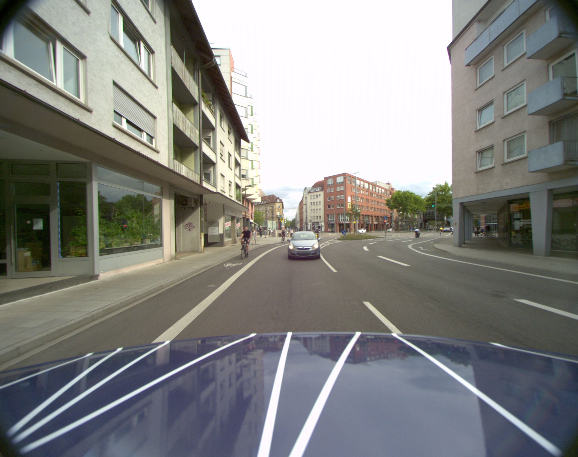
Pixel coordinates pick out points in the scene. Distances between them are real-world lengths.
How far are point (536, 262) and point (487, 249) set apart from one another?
4687 millimetres

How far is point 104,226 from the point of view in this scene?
20.8ft

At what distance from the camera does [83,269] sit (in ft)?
18.8

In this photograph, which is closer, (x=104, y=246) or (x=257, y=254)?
(x=104, y=246)

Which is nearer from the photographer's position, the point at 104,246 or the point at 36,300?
the point at 36,300

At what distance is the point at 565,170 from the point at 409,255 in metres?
7.58

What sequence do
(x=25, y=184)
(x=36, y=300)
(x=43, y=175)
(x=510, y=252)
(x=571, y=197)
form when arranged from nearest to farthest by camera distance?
(x=36, y=300) → (x=25, y=184) → (x=43, y=175) → (x=510, y=252) → (x=571, y=197)

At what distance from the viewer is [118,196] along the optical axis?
947 cm

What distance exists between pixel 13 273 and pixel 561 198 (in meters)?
26.9

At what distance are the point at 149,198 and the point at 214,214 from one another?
9.51 metres

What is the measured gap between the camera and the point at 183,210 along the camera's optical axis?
12.6 meters

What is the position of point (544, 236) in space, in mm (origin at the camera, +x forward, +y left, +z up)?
(10244, -12837, -294)

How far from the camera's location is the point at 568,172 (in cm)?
928

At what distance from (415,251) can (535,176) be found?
687 centimetres

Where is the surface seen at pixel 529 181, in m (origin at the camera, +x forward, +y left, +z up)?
(10.81, -12.73, 2.59)

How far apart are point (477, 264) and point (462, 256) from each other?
2830 millimetres

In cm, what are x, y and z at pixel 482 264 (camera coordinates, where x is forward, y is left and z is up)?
(921, -871, -153)

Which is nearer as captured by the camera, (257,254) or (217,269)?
(217,269)

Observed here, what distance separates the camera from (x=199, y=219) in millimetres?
12865

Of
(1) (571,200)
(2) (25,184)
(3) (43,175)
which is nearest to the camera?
(2) (25,184)

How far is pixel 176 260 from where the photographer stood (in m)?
10.3

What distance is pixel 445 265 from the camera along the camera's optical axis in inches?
345

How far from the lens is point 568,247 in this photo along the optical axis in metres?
11.8
